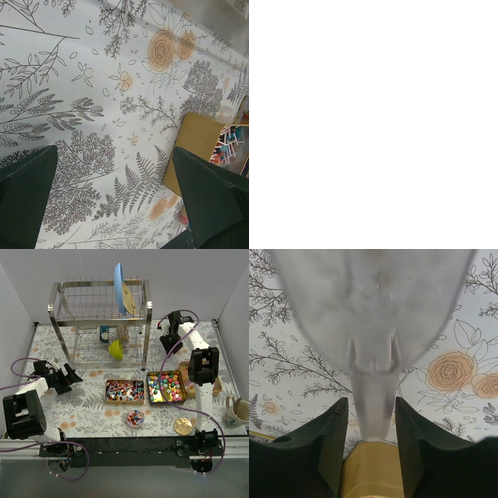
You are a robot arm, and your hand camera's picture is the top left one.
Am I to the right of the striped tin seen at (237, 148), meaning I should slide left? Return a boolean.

False

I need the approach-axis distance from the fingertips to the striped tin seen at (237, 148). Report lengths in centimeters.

13.7 centimeters.

